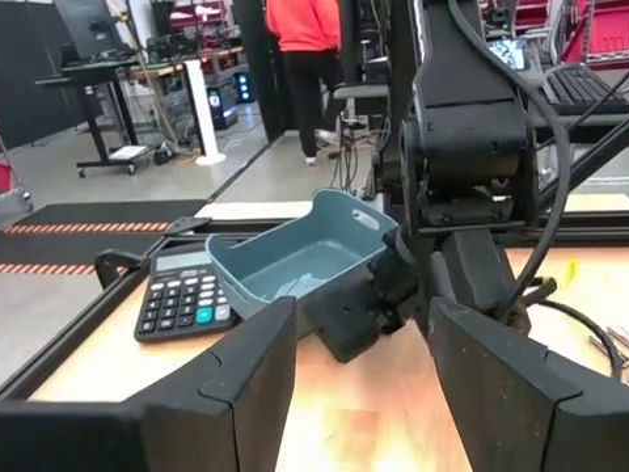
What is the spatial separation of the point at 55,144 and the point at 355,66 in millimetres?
5531

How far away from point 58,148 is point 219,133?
79.89 inches

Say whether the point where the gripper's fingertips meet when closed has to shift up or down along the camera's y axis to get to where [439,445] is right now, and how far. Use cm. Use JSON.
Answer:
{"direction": "down", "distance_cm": 14.3}

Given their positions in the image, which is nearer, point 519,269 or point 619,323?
point 619,323

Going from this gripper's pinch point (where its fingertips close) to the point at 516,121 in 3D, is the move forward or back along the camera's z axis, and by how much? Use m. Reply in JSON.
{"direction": "forward", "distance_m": 0.126}

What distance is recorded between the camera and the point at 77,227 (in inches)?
120.32

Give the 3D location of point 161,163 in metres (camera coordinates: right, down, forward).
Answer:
(-1.509, -0.721, 4.274)

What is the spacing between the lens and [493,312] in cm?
22.6

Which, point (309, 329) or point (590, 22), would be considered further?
point (590, 22)

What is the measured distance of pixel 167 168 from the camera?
410.7cm

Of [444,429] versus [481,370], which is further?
[444,429]

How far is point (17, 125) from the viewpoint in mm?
4596

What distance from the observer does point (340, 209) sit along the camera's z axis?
552 mm

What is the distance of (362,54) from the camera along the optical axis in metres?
1.015

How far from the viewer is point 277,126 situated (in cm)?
433.4

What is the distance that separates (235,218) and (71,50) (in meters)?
3.780

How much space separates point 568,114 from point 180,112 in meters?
4.621

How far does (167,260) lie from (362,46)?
0.718 meters

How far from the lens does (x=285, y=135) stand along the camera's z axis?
4531 mm

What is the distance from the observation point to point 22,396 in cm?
42.5

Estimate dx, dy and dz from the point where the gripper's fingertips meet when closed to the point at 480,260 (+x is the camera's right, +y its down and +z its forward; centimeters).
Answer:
(8.1, -0.6, 13.2)

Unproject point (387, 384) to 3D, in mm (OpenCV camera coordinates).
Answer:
(67, 136, 385)

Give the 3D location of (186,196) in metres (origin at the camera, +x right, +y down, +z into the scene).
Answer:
(-0.990, -0.310, 3.347)

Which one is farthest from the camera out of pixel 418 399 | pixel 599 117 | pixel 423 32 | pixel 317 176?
pixel 317 176

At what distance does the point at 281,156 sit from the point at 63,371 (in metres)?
3.617

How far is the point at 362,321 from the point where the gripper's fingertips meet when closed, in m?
0.233

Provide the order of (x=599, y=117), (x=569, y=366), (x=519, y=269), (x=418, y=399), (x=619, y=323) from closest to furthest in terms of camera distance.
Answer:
(x=569, y=366)
(x=418, y=399)
(x=619, y=323)
(x=519, y=269)
(x=599, y=117)
